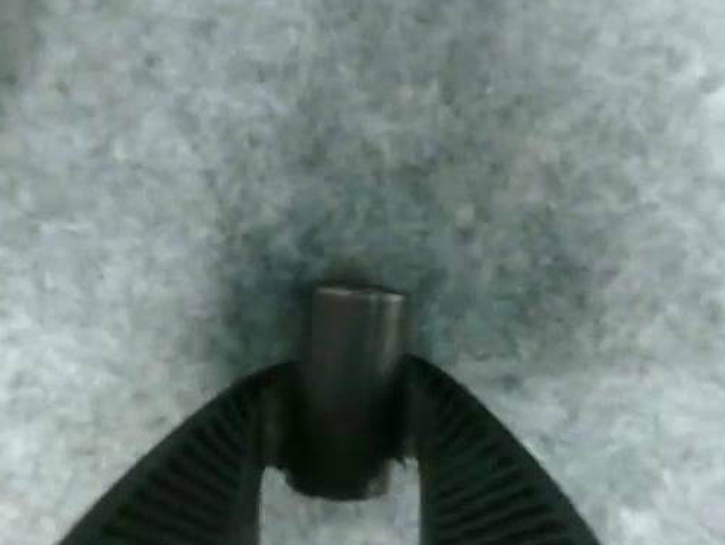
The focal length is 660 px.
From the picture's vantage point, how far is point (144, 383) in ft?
0.391

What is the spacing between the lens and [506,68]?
0.373 ft

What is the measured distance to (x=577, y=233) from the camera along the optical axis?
11.8 centimetres

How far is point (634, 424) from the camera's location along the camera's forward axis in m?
0.123

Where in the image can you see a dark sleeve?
(356, 336)

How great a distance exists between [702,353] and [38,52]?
128mm

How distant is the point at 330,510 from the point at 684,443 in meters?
0.067

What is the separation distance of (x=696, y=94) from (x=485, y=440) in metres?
0.072

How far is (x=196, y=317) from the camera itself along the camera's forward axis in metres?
0.118

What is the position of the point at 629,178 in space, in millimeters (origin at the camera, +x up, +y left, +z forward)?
(17, -48, 117)

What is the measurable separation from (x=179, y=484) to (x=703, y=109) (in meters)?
0.105

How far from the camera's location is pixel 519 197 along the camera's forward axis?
11.7 centimetres

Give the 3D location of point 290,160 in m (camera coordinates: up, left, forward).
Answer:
(0.020, 0.013, 0.115)

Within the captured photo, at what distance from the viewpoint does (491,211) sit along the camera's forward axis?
4.61 inches

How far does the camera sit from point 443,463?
0.095 meters
